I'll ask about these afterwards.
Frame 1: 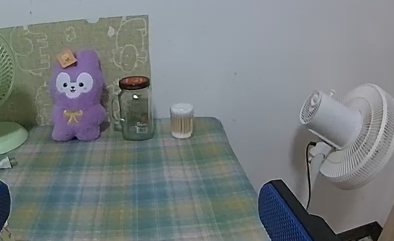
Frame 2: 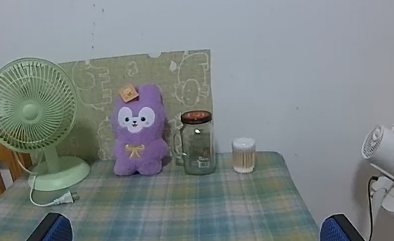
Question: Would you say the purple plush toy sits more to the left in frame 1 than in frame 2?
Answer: yes

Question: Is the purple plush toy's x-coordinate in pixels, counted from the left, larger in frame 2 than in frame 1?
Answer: yes

